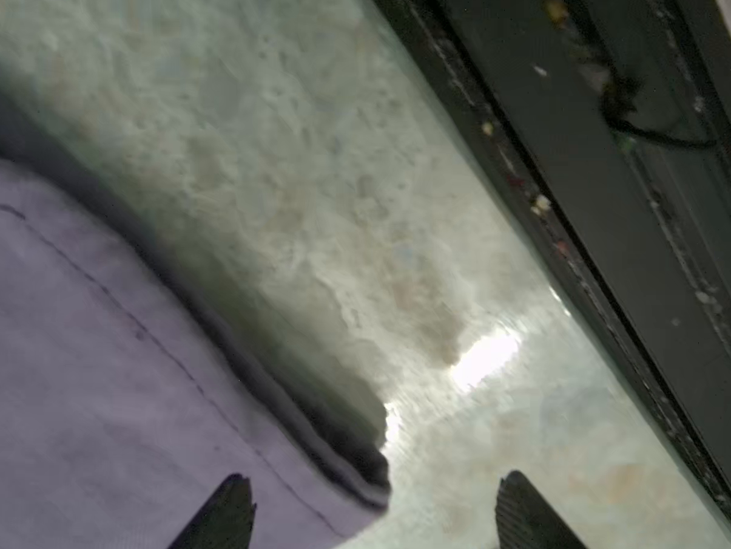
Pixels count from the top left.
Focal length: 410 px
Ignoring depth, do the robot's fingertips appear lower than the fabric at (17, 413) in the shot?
yes
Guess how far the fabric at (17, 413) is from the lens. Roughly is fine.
117 mm
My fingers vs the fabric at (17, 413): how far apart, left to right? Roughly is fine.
100 mm to the left
